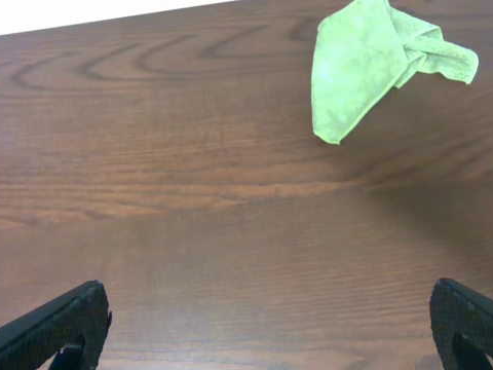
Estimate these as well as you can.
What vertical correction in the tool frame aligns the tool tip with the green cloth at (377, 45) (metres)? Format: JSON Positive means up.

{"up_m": 0.055}

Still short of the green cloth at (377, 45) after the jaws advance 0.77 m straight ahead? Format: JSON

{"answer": false}

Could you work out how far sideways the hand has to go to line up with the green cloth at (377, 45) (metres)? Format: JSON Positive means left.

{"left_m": -0.143}

